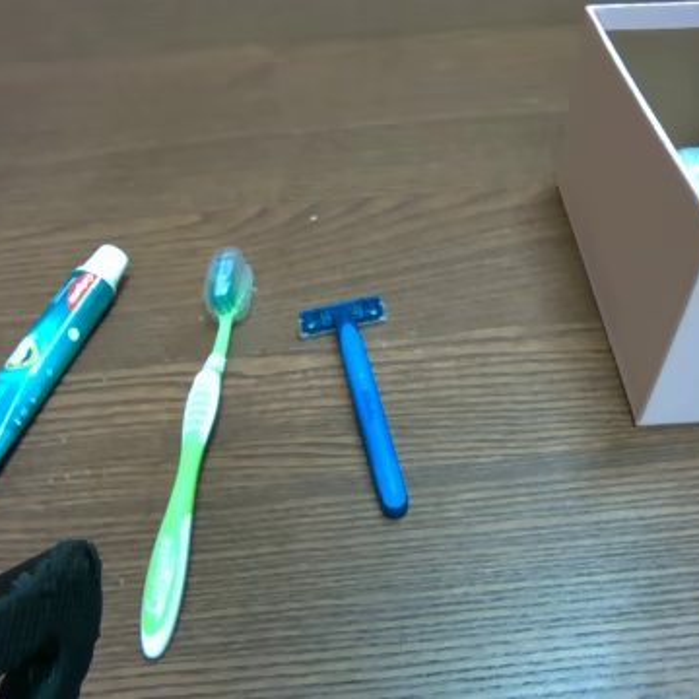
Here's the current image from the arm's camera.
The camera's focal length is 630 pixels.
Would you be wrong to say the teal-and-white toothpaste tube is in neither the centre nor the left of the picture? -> Yes.
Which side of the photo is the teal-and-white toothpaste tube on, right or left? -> Left.
